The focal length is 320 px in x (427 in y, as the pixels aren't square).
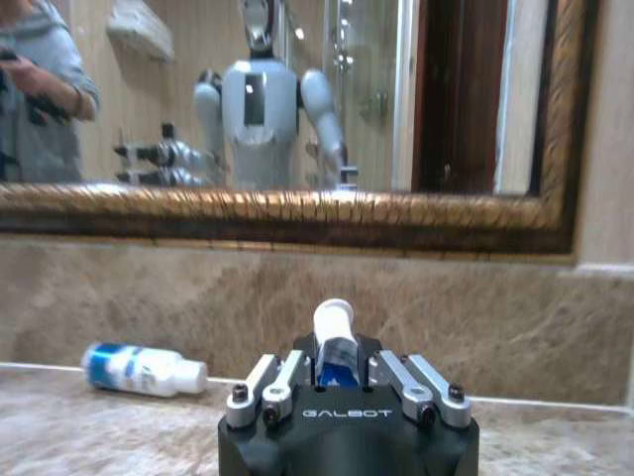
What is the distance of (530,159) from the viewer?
35.0 centimetres

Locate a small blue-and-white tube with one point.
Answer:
(334, 343)

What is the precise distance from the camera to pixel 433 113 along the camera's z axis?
137.1cm

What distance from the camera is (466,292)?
1.194 ft

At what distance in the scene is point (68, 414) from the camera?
0.339 m

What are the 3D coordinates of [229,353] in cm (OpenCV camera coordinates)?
(-11.0, 10.0, 39.5)

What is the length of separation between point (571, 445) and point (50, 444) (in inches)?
19.64

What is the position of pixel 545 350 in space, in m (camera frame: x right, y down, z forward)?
(0.258, 0.091, 0.365)

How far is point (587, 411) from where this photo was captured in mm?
361

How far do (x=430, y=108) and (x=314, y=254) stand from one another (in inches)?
46.96

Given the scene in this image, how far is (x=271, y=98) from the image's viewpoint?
111.2cm

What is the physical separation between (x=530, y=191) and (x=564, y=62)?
100 mm

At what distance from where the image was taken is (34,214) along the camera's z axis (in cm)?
39.4

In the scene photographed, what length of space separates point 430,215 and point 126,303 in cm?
37.2

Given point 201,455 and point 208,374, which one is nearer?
point 201,455

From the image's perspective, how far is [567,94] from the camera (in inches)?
12.86
